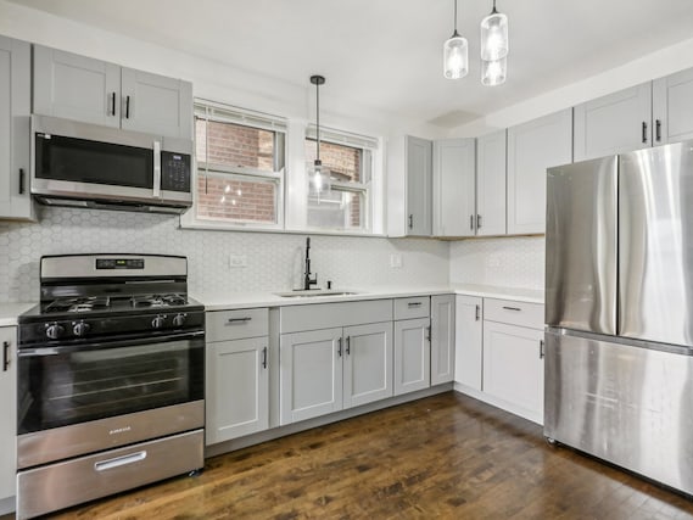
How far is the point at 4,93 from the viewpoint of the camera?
198 cm

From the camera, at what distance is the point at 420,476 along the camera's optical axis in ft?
6.76

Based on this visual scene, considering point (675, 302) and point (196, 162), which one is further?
point (196, 162)

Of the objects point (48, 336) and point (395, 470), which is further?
point (395, 470)

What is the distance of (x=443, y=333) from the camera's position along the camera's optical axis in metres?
3.23

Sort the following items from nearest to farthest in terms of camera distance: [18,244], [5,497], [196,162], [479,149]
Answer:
1. [5,497]
2. [18,244]
3. [196,162]
4. [479,149]

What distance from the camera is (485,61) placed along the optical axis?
166cm

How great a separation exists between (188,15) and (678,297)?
3.10 meters

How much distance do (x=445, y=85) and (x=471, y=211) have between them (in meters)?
1.10

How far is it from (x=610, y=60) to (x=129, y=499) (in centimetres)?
403

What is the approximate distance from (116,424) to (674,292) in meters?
2.87

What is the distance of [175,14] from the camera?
7.44 ft

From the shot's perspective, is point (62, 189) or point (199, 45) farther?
point (199, 45)

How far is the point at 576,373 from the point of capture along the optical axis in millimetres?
2265

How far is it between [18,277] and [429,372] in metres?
2.86

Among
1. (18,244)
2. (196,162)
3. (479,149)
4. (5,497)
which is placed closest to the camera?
(5,497)

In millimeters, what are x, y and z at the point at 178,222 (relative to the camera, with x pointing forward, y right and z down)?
(2679, -1165, -263)

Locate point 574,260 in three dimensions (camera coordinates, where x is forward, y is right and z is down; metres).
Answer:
(2.27, 1.40, 0.00)

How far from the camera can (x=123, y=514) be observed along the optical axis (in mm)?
1799

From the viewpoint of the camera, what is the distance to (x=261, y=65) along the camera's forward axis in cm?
285

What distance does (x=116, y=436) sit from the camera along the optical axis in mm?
1916

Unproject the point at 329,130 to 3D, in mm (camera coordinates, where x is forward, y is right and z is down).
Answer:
(3355, -146, -1141)

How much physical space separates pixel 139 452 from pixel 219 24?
8.12 feet
